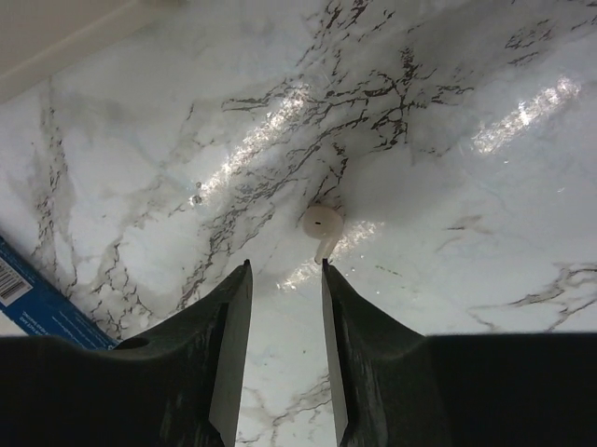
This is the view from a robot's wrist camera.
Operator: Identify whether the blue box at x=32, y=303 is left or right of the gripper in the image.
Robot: left
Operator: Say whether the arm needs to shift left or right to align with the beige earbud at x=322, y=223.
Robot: right
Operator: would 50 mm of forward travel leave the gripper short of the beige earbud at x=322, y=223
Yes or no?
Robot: No.
